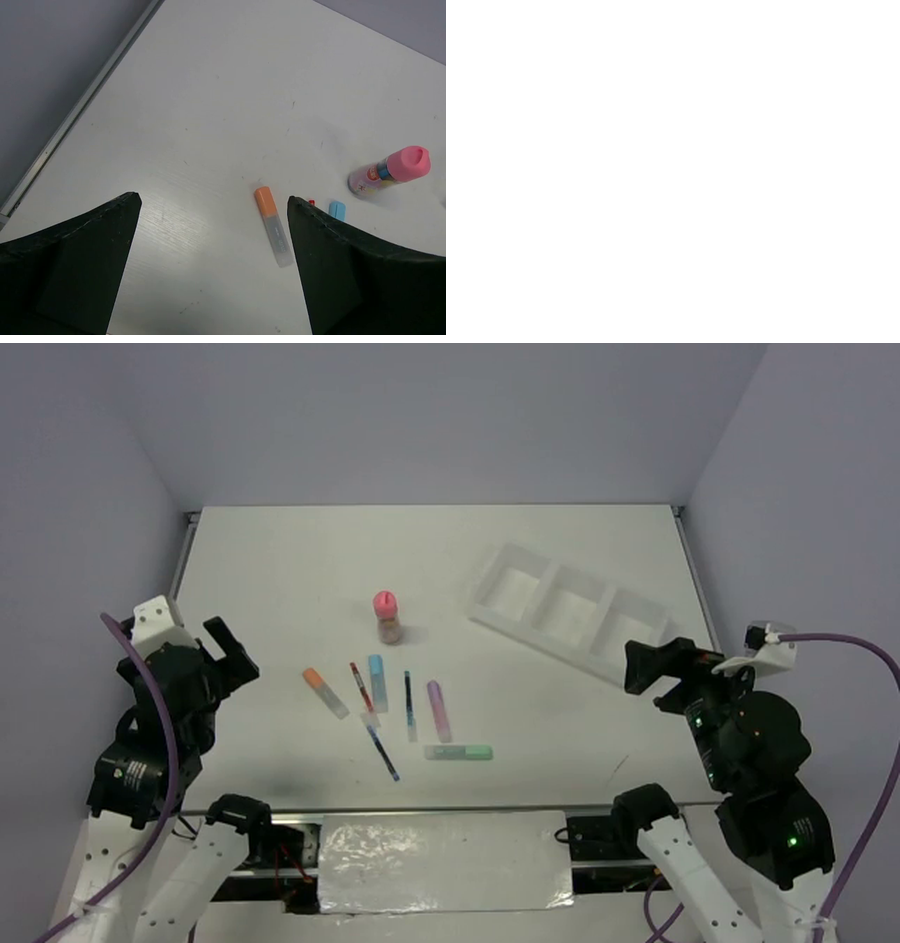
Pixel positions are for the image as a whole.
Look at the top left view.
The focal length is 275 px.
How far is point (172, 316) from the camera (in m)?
0.352
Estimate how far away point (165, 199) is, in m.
0.394
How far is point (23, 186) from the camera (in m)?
0.373
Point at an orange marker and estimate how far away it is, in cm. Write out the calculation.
Location: (273, 226)
Opposite edges: (260, 187), (286, 265)
Size in the image = √((286 − 260)² + (265 − 187)²) = 82 px
True size ≈ 12.0 cm
Depth = focal length × true size ÷ size in the image = 275 × 12.0 ÷ 82 = 40.2 cm
